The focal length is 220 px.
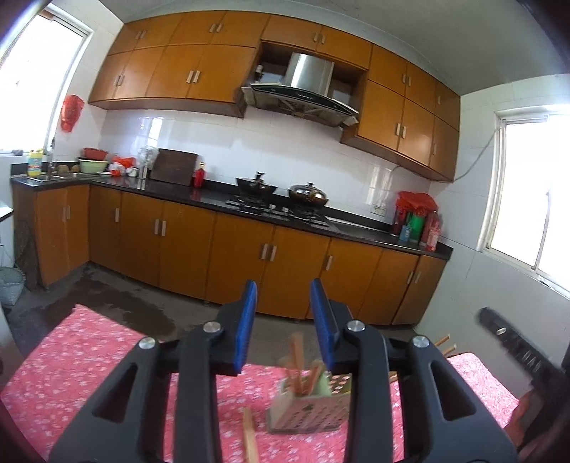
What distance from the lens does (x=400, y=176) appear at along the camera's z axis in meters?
1.90

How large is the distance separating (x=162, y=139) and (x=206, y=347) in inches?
84.00

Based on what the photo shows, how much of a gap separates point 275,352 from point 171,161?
1.70 metres

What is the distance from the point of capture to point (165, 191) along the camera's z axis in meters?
1.33

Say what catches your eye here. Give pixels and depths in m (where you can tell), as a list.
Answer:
- loose chopstick [249, 438]
- perforated metal utensil holder [306, 410]: 0.205 m
- red floral tablecloth [71, 374]

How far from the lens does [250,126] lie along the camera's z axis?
1.70m

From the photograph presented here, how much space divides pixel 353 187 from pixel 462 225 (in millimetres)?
1074

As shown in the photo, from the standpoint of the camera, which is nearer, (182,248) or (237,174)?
(182,248)

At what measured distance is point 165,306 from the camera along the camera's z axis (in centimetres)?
130.8

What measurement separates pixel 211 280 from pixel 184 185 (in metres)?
0.85

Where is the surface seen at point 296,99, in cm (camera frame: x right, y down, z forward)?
(8.8, -91.2, 130.7)

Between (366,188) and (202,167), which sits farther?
(366,188)

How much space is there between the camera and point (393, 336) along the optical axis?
155.7cm

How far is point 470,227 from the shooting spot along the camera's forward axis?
51.55 inches

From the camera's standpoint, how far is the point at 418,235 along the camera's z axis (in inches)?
69.22

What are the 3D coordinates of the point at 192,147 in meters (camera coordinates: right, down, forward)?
(-0.800, -0.743, 1.704)

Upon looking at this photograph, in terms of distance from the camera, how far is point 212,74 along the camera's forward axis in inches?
48.90

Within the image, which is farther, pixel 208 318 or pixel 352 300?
pixel 352 300
